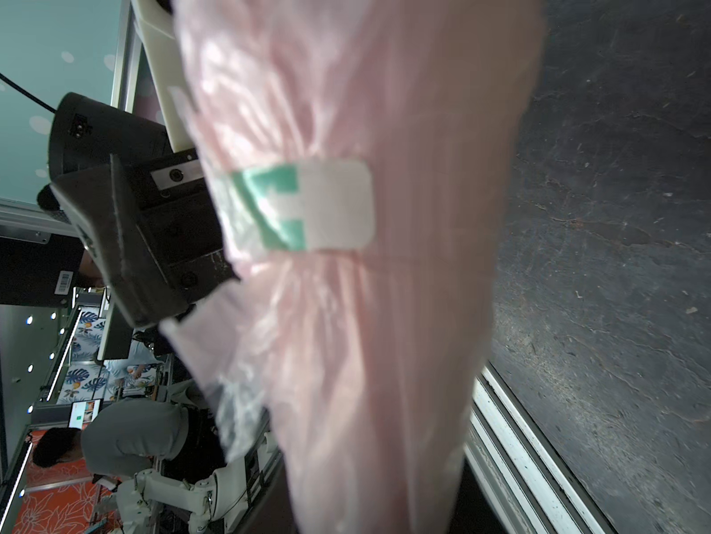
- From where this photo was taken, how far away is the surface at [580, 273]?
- 28.0 centimeters
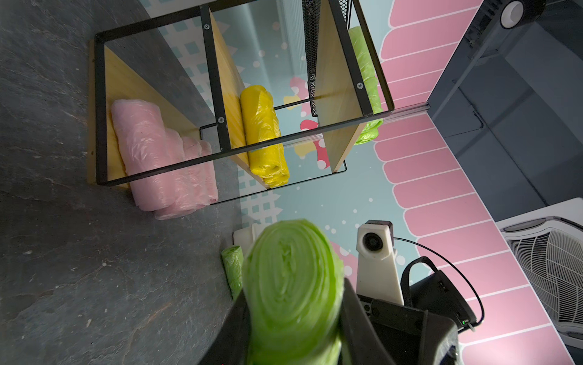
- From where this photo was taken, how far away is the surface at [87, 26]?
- 28.6 centimeters
